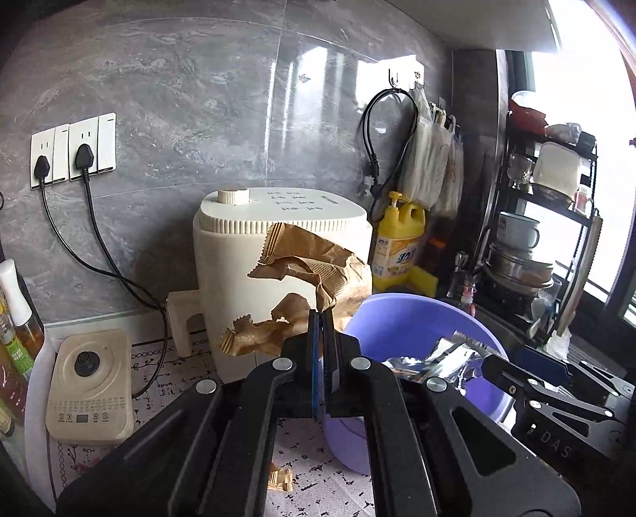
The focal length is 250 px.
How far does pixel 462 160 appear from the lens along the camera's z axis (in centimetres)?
57.3

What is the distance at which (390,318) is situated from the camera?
283mm

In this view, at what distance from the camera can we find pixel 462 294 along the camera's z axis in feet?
1.581

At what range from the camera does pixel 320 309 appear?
0.119 meters

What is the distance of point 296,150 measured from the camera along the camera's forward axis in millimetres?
419

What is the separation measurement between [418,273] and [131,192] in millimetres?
658

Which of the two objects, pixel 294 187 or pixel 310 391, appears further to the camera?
pixel 294 187

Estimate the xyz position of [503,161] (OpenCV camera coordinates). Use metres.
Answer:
(0.513, -0.257, 0.492)

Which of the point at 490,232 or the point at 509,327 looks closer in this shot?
the point at 509,327

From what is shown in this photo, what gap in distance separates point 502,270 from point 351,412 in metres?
0.645

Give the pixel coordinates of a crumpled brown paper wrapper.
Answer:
(313,271)

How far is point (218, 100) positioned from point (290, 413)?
409 millimetres

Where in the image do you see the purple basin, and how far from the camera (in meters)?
[402,318], 0.284 meters

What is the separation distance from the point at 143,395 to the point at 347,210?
15.35 inches

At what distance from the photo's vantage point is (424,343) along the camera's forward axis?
281 mm

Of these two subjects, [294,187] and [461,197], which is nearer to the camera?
[294,187]

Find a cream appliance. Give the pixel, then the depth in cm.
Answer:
(247, 254), 20.3 cm

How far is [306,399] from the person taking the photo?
0.068 m

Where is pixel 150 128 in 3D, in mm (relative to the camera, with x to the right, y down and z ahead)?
(-250, -190, 267)

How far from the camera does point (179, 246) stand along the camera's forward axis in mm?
367

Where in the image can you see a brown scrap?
(280, 479)
